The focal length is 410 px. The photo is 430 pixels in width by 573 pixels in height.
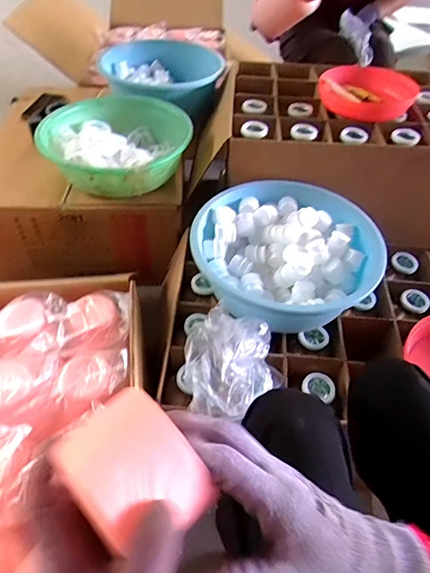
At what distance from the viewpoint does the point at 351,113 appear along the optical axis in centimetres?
116.5

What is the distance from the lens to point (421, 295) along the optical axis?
974 mm

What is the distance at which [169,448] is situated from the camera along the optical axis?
0.22m

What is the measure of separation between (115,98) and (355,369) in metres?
0.96

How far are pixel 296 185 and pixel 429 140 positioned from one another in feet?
1.78

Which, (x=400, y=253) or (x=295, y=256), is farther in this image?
(x=400, y=253)

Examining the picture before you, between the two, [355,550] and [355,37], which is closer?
[355,550]

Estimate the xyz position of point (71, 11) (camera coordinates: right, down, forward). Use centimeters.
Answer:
(-60.1, -115.0, 169.6)

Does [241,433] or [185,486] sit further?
[241,433]

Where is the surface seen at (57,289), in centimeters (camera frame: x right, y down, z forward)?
(-30.5, 0.5, 78.8)

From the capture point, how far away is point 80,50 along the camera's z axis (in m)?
1.76

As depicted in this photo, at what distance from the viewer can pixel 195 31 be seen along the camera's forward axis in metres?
1.92

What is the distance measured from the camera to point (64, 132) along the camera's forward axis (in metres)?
0.98

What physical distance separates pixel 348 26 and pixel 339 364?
1.35m

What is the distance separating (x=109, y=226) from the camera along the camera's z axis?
3.187 feet

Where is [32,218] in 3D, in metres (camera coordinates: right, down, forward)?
(-0.430, -0.160, 0.959)

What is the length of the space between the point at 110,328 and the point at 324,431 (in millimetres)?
446

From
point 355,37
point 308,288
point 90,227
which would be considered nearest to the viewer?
point 308,288

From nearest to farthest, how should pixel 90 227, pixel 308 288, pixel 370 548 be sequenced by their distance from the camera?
pixel 370 548
pixel 308 288
pixel 90 227

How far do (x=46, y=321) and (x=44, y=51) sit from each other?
1.58 meters

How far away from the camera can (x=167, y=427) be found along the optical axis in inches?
8.87

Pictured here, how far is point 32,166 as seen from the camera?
1.04 meters

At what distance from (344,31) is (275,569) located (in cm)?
178.8
